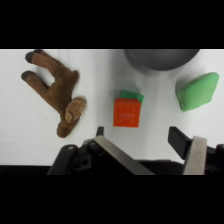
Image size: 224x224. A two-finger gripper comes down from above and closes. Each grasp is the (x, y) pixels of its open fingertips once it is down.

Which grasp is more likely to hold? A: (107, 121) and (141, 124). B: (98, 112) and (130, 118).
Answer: A

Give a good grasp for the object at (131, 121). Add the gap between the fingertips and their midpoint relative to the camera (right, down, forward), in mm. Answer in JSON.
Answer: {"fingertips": [[108, 108], [142, 111]], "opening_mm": 80, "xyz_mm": [31, -8, 287]}

